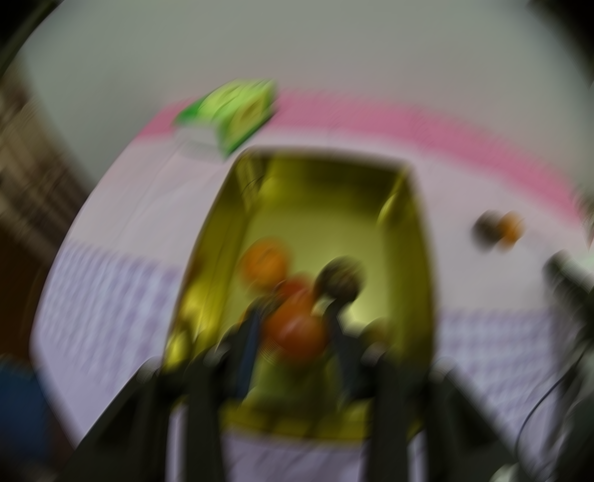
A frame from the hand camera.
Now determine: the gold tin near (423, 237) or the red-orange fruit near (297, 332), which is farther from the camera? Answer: The gold tin is the more distant one.
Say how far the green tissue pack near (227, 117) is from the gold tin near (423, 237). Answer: roughly 26.2 centimeters
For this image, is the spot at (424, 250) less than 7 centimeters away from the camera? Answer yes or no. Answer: No
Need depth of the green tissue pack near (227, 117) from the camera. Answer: Looks like 24.6 centimeters.
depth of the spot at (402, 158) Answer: Roughly 27.9 centimeters from the viewpoint.
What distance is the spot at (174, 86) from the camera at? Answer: Approximately 36.8 centimeters.
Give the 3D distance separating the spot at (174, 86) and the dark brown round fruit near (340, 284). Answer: It's about 54.9 centimeters.
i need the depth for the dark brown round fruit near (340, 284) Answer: 17.2 centimeters or so.
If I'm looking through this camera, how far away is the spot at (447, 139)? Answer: It's about 31.1 centimeters away.
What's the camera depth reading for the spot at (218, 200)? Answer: Roughly 18.5 centimeters from the viewpoint.
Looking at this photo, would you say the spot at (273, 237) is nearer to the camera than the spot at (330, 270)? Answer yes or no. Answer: No
